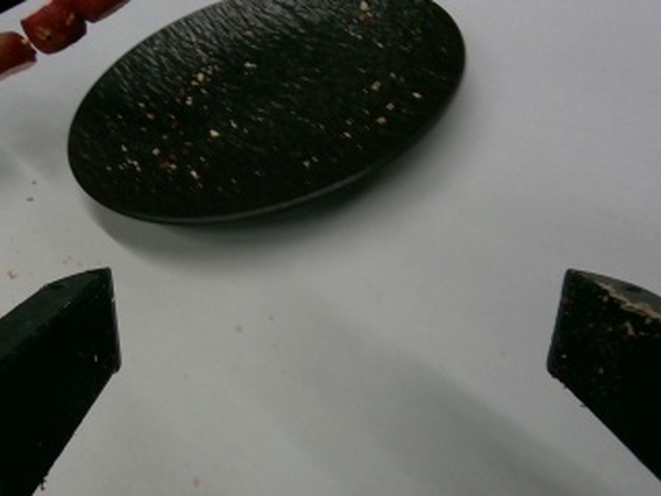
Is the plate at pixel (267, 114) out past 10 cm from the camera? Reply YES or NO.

YES

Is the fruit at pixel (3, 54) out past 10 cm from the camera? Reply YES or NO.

YES

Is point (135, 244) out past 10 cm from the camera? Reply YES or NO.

YES

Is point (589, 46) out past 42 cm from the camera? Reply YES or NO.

NO

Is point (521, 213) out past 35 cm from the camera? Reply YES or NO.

NO

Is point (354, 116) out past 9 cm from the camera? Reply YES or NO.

YES

